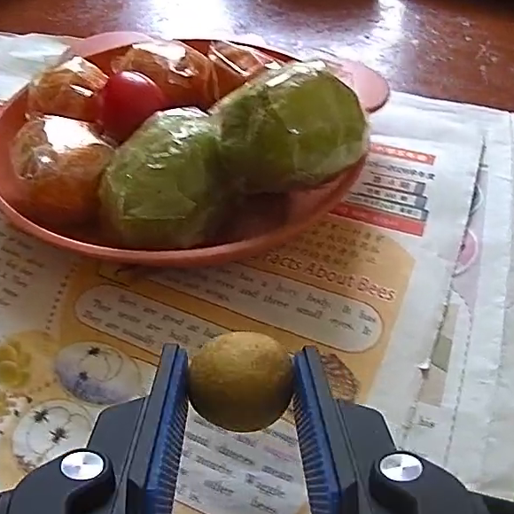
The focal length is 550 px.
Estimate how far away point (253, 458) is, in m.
0.143
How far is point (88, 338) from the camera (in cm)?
17.4
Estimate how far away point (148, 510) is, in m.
0.070
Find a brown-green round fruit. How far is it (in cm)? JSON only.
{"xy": [237, 375], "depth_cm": 11.5}
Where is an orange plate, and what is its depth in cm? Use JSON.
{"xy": [301, 207], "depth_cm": 18.1}
